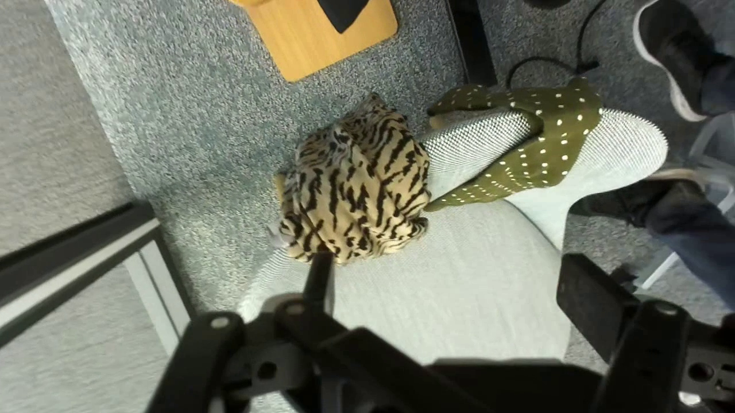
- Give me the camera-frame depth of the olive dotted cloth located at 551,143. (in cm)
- 29.5 cm from the camera.
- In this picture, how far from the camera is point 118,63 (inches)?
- Close to 40.9 in.
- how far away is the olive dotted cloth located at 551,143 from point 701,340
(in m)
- About 0.204 m apart.
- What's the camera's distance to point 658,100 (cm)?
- Depth: 111.8 cm.
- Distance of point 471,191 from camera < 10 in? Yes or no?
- No
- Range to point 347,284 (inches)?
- Somewhere near 24.4 in.
